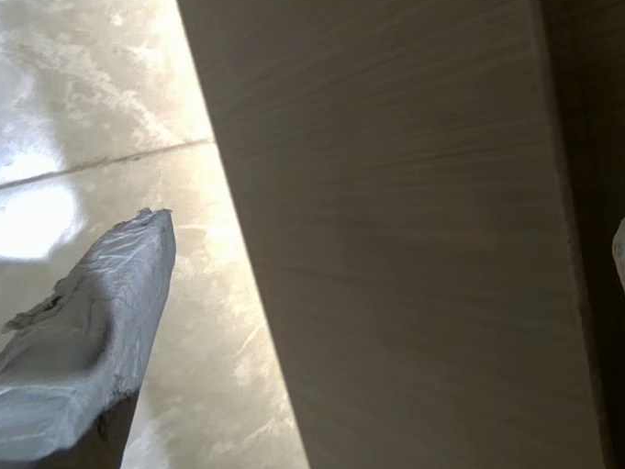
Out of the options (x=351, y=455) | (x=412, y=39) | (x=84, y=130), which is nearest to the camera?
(x=412, y=39)

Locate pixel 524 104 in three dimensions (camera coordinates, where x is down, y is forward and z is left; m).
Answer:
(-0.036, 0.162, -0.059)

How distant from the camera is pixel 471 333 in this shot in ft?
0.69

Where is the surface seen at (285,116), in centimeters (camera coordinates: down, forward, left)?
(-5.5, 28.5, 1.2)

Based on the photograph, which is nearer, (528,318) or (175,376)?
(528,318)

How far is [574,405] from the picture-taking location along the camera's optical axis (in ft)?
0.58

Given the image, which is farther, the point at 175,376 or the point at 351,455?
the point at 175,376

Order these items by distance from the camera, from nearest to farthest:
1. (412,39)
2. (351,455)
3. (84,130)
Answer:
(412,39)
(351,455)
(84,130)

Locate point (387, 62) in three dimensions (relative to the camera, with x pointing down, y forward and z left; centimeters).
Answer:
(-5.9, 20.8, -2.6)

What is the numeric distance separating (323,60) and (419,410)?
0.509 feet

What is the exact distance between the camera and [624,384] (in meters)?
0.17

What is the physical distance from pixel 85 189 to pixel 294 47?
12.45 inches

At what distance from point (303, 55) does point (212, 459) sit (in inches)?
17.61

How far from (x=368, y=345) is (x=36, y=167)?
348 millimetres

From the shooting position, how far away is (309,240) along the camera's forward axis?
30.0 centimetres

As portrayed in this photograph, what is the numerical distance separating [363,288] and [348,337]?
0.127ft

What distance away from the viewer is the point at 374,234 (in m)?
0.25

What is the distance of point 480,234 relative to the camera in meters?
0.19

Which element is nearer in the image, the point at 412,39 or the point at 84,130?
the point at 412,39

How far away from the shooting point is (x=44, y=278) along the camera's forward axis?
50.3 centimetres

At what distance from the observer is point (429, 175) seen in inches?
8.11

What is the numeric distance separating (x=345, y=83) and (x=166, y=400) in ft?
1.35

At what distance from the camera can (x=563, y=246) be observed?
16.5cm
